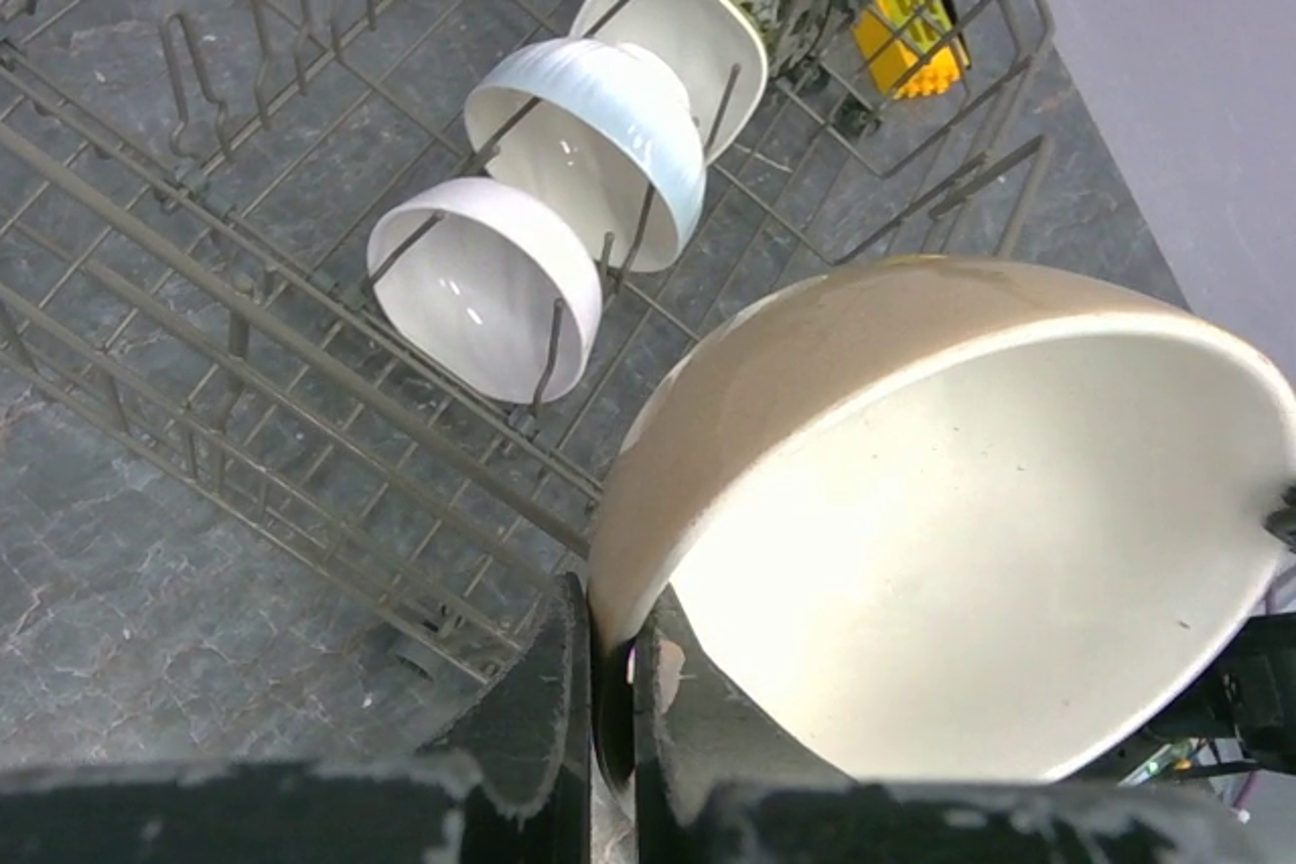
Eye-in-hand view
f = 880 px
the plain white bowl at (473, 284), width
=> 10.2 cm
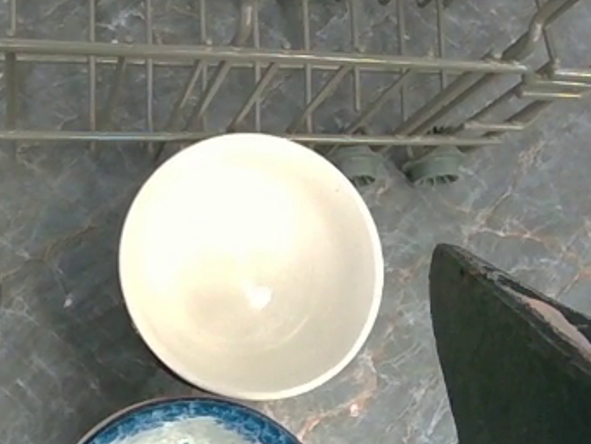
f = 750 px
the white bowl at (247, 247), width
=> 11.4 cm
